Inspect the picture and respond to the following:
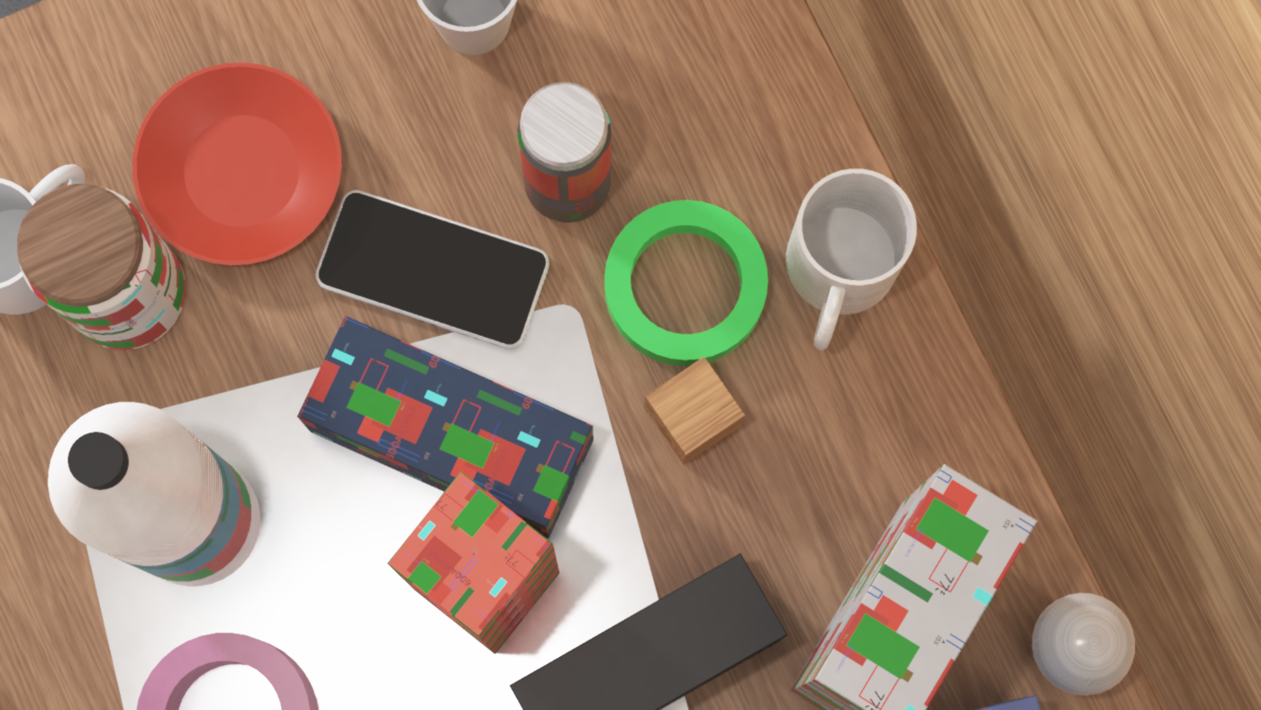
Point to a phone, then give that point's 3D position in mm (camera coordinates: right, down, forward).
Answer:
[432, 269], at (-135, -58, 1588)

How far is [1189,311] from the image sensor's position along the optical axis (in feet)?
4.573

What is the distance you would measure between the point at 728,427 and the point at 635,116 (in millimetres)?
238

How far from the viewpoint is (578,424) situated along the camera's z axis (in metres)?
1.507

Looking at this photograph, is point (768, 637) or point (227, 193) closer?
point (768, 637)

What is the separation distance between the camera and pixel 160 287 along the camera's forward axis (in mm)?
1511

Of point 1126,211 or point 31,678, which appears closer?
point 1126,211

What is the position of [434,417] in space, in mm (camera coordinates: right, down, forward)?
(-127, 41, 1507)

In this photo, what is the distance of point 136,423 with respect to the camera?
1313mm

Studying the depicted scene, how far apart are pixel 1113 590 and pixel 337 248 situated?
0.706 m

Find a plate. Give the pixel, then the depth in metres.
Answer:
(237, 163), 1.605 metres

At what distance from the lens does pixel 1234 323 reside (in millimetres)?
1329

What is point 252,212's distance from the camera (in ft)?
5.247

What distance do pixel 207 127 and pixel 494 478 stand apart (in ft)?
1.093

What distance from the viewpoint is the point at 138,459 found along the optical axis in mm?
1288

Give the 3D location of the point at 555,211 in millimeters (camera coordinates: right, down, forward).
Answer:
(-51, -97, 1571)

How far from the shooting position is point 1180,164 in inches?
51.13

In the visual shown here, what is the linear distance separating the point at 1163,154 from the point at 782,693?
0.457 metres

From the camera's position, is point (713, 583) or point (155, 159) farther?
point (155, 159)
